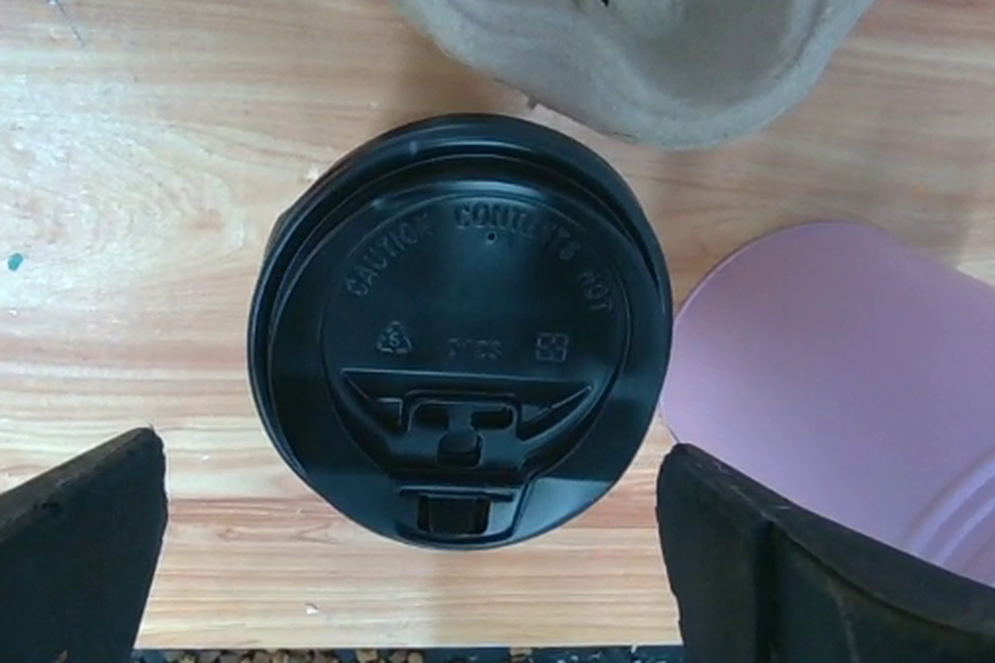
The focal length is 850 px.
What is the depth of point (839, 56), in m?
0.269
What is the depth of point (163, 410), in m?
0.292
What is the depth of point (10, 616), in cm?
9.6
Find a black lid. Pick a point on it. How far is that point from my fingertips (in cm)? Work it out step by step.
Where the fingertips would meet: pixel (408, 450), depth ≈ 14.9 cm
Black lid: pixel (459, 327), depth ≈ 16.3 cm
Forward = object depth - fingertip depth = 16.3 - 14.9 = 1.4 cm
Right of the fingertips ≈ 0.9 cm
Down from the fingertips ≈ -2.2 cm
Total distance = √(forward² + right² + down²) = √(1.4² + 0.9² + (-2.2)²) = 2.8 cm
